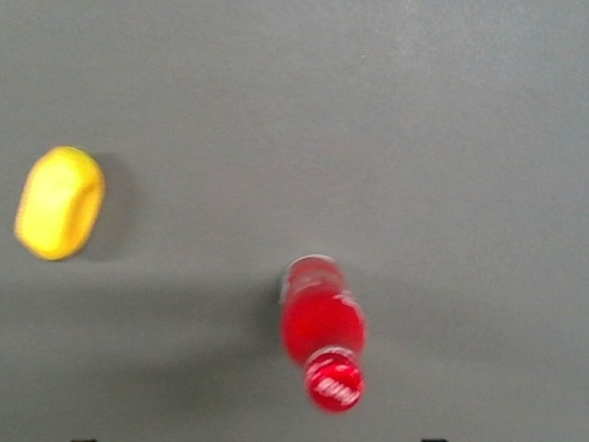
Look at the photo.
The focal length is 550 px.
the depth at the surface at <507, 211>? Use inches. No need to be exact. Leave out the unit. 17
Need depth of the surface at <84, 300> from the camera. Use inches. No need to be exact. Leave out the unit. 16
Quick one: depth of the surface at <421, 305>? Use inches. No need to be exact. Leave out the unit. 17
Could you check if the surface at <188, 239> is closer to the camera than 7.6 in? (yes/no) No
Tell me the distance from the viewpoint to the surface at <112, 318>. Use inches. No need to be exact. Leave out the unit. 16
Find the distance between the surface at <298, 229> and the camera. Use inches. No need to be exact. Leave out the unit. 16
